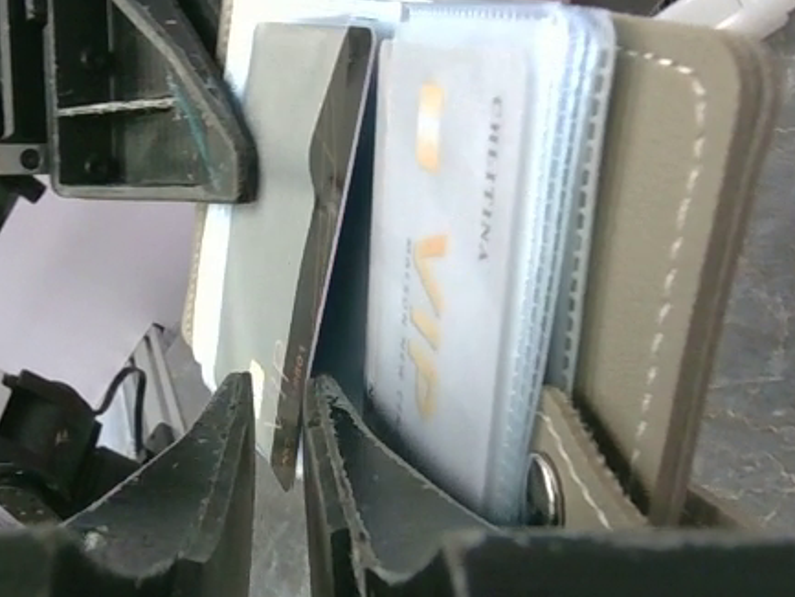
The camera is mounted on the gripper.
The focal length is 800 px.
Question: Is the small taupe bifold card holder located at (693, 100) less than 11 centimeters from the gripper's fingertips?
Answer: yes

